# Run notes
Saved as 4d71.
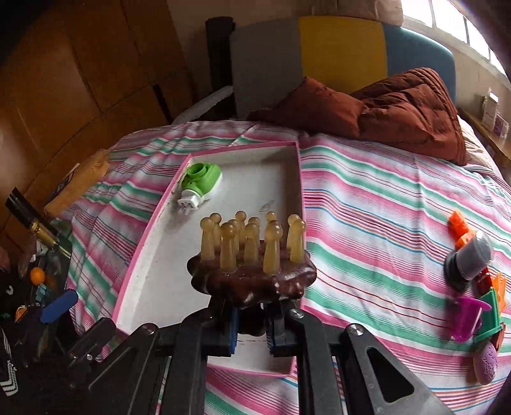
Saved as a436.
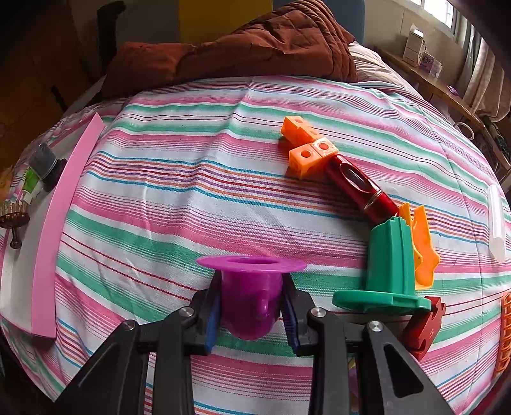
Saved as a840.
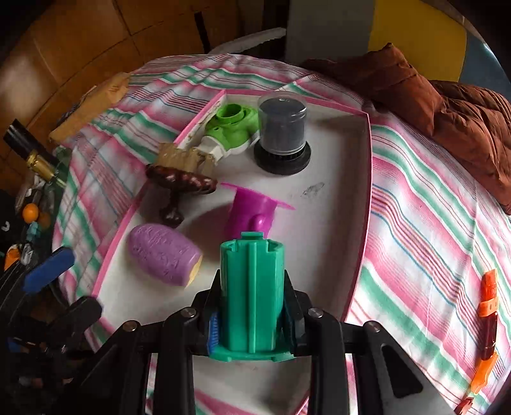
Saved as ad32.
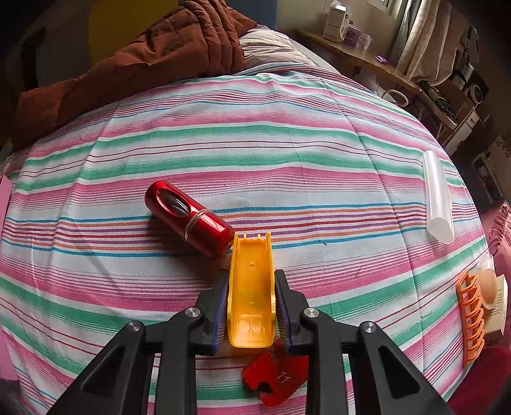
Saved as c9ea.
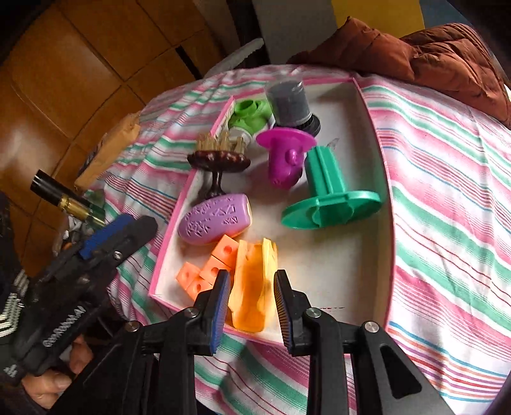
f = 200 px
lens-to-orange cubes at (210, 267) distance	15.0 centimeters
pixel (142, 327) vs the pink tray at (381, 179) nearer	pixel (142, 327)
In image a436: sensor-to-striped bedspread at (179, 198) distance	15.0 centimeters
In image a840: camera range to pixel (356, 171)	17.0 centimeters
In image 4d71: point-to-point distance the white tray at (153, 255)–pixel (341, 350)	24.0 centimeters
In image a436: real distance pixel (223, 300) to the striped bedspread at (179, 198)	9.2 centimeters
